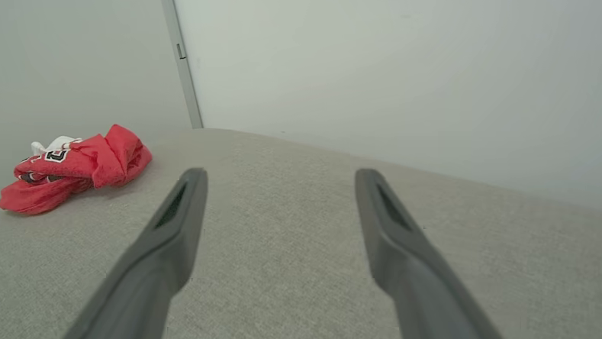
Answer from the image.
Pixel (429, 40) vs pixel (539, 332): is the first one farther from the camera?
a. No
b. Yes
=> b
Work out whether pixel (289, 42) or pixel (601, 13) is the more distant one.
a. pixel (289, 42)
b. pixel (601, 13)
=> a
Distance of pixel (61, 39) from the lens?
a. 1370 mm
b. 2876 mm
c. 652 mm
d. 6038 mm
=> c
